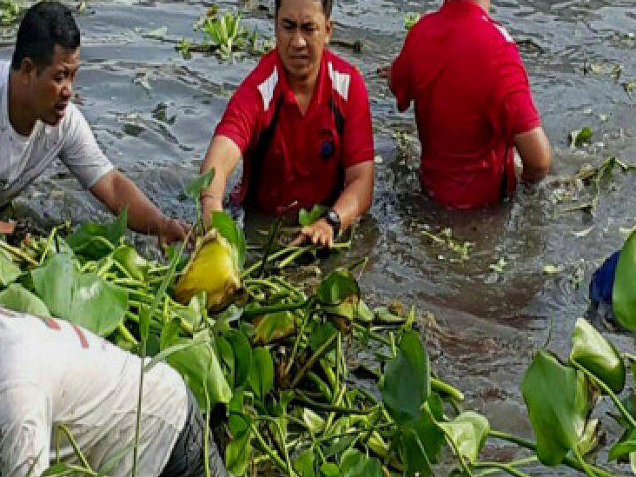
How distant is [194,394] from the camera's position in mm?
3939

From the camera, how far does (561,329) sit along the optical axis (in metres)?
5.37

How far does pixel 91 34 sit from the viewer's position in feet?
26.3

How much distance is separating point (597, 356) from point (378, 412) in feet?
2.96

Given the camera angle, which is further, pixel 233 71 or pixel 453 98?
pixel 233 71

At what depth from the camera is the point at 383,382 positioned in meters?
3.72

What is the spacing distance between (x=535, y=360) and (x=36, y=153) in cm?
274

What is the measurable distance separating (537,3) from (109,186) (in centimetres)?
387

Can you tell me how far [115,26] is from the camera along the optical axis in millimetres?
8178

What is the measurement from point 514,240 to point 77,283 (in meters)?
2.56

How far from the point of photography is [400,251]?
600 cm

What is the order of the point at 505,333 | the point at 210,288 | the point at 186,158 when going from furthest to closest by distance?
the point at 186,158 > the point at 505,333 > the point at 210,288

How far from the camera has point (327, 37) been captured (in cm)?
589

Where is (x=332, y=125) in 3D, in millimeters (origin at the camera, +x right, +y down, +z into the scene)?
(61, -478, 5993)

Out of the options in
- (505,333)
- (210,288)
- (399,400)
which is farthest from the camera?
(505,333)

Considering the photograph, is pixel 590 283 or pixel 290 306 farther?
pixel 590 283

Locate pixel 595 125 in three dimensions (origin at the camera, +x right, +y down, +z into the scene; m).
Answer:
(1.39, -0.57, 7.08)

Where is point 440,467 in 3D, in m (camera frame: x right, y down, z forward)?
(0.39, 0.72, 4.43)

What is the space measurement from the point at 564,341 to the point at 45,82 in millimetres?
2128

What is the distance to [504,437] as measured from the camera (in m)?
3.62

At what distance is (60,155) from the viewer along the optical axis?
18.5 feet

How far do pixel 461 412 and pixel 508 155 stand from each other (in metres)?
2.00

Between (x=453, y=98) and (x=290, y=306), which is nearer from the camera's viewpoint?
(x=290, y=306)
